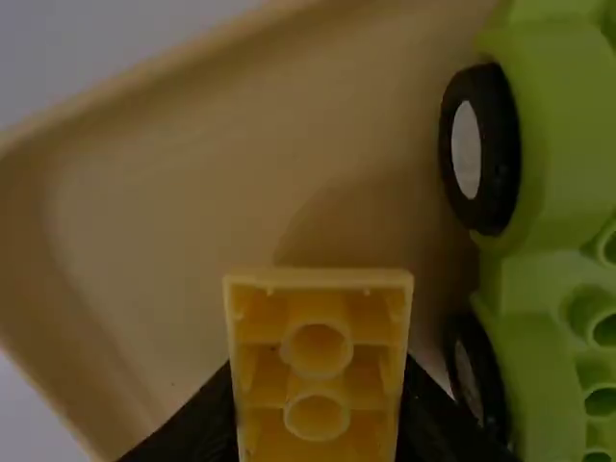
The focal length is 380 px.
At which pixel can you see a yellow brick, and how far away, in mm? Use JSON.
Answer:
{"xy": [318, 370], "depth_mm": 69}

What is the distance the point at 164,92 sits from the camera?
0.256 feet

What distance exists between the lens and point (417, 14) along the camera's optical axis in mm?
73

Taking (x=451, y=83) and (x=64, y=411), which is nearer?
(x=451, y=83)

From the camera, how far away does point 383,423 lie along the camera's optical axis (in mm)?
75

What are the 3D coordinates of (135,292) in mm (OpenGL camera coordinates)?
(-46, -15, -95)

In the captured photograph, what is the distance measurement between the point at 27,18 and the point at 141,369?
85 millimetres

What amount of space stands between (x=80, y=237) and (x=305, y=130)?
0.197 ft

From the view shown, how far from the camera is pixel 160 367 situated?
0.103 meters

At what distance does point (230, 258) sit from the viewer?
91 millimetres

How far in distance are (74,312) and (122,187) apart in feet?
0.123

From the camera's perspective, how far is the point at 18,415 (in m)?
0.111

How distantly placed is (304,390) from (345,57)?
6.6 centimetres

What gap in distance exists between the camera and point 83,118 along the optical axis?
0.079m

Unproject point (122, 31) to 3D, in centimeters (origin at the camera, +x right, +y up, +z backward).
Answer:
(-3.9, 4.1, -7.4)

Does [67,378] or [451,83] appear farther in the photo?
[67,378]

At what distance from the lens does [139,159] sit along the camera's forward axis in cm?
8.3
